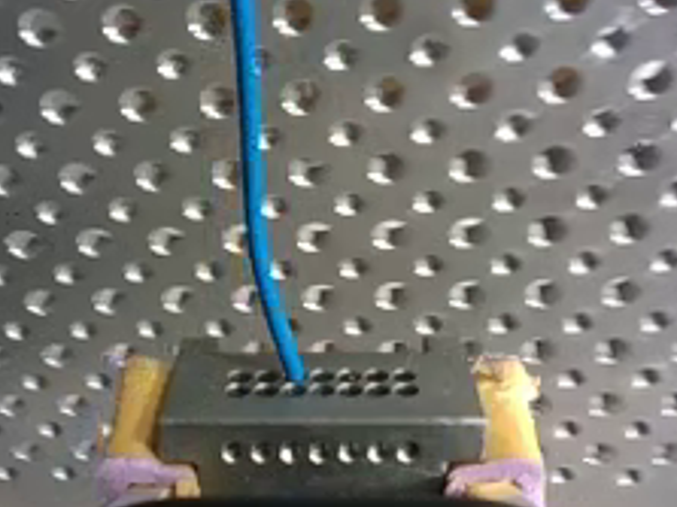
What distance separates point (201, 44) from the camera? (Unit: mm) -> 212
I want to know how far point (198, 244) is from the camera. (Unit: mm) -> 246
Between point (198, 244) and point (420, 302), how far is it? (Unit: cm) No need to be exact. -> 6
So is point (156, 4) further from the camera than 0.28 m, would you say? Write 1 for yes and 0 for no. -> 0
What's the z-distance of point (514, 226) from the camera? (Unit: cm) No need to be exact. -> 24
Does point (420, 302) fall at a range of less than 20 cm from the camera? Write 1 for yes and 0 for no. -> 0
